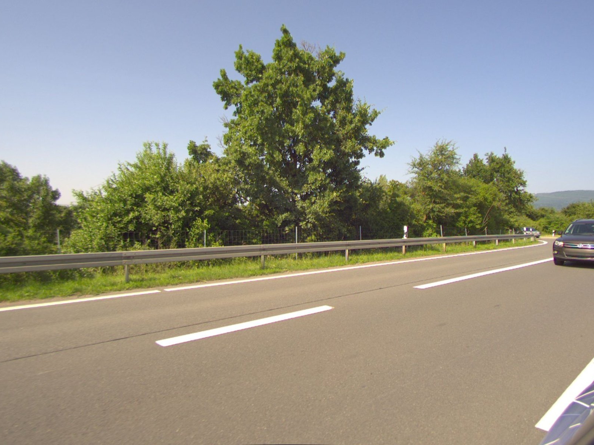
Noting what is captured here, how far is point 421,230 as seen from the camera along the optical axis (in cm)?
2516

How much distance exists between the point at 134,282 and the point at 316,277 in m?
4.56

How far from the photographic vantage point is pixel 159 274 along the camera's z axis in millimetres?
9807

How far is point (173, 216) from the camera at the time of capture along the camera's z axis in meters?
11.8

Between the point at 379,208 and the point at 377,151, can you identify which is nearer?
the point at 377,151

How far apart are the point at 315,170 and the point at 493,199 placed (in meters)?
19.9

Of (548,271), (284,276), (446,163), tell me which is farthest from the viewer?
(446,163)

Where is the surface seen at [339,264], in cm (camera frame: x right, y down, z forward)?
(151, 142, 1307)

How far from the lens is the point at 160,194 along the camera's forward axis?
12.1 meters

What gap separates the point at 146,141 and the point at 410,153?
1681 cm

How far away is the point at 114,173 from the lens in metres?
13.1

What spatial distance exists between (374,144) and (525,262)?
282 inches

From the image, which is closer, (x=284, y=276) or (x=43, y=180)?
(x=284, y=276)

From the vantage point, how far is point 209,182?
44.3ft

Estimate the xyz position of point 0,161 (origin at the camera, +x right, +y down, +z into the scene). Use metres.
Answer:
(-14.91, -2.97, 18.15)

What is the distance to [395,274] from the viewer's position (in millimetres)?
10673

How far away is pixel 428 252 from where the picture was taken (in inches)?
698

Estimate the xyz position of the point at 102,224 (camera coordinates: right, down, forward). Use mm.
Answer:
(-6171, 76, 11549)

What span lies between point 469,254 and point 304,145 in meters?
8.99

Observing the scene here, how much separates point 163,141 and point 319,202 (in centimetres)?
647

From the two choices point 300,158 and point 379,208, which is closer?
point 300,158

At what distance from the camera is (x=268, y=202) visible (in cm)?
1631

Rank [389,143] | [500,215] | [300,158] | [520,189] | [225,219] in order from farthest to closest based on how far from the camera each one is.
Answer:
1. [520,189]
2. [500,215]
3. [300,158]
4. [389,143]
5. [225,219]
